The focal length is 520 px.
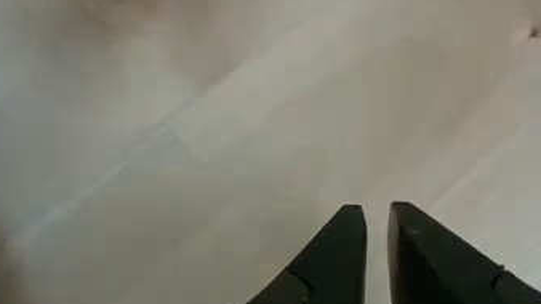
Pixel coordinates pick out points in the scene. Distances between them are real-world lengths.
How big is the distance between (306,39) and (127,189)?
5.6 centimetres

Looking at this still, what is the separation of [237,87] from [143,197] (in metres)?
0.033

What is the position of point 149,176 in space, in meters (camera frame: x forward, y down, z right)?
(0.114, 0.005, -0.026)

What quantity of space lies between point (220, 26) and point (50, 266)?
0.064m

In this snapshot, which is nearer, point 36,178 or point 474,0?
point 36,178

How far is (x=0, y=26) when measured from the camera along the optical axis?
112mm

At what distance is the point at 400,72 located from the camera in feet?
0.442

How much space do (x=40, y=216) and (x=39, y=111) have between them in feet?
0.071

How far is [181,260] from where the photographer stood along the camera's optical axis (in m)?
0.113

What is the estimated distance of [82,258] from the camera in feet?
0.355

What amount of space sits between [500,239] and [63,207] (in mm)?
107

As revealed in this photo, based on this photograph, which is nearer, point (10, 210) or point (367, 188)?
point (10, 210)

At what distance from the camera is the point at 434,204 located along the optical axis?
13.1 cm

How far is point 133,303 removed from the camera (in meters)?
0.109

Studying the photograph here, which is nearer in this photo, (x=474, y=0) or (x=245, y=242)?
(x=245, y=242)

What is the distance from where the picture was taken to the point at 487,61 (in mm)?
143

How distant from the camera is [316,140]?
0.126 meters

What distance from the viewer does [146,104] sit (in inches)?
4.59

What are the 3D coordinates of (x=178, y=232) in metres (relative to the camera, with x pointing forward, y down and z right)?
(0.114, 0.017, -0.019)

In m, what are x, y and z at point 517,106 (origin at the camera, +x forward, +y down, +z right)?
(0.143, -0.013, 0.071)
